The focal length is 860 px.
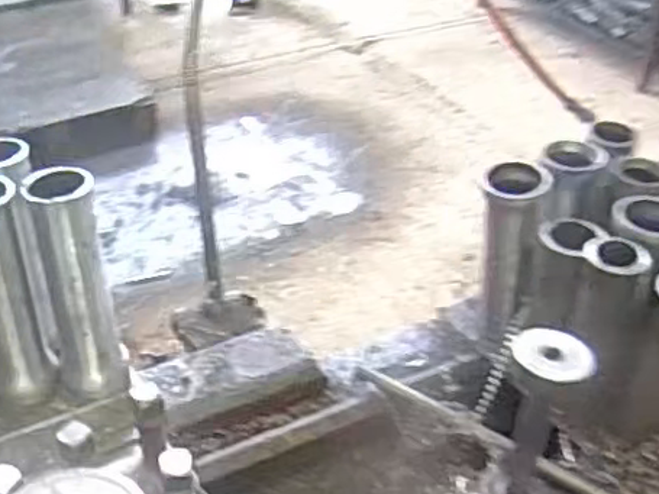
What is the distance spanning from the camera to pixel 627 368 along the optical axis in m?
0.752

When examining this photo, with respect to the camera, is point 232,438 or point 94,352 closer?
point 94,352

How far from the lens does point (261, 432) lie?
2.582 ft

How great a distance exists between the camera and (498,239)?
820 mm

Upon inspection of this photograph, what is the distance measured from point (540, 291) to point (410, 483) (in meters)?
0.206

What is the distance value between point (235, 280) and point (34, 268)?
167.0cm

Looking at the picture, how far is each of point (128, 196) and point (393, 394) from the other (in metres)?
1.917

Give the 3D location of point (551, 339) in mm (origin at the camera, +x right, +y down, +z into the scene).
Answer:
(159, 67, 644)

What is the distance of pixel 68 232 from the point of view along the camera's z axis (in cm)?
62.8

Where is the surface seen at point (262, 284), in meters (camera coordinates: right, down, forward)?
(-0.177, 0.099, 2.277)

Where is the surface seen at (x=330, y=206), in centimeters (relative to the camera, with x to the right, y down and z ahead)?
(0.2, -12.1, 258.1)

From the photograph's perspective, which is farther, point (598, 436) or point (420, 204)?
point (420, 204)

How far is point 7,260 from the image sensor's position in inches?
25.26

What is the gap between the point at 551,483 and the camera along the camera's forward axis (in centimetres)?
73.4

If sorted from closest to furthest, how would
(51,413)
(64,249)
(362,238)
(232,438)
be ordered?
(64,249) < (51,413) < (232,438) < (362,238)

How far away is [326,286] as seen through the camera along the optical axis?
2.284m

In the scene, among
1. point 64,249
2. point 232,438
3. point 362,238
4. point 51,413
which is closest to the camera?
point 64,249

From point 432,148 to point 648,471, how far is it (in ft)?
6.873

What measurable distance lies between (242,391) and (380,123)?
7.279 ft

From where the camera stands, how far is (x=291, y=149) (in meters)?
2.813

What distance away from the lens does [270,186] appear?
8.746 ft

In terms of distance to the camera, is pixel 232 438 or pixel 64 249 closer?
pixel 64 249

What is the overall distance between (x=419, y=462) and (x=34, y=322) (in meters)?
0.363
